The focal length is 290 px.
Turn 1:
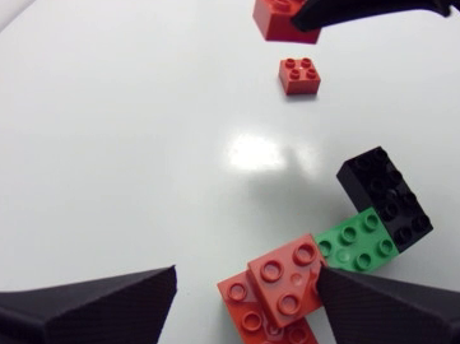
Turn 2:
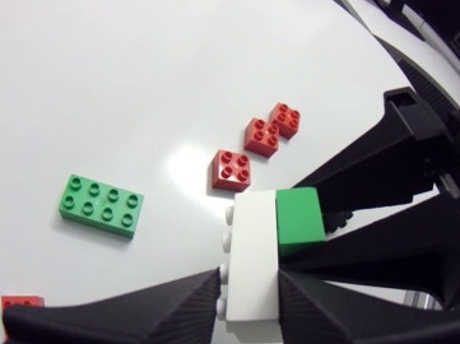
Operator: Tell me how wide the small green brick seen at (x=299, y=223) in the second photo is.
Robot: Something like 21 millimetres.
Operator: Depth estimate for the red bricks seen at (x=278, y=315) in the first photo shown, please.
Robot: Maybe 114 millimetres.
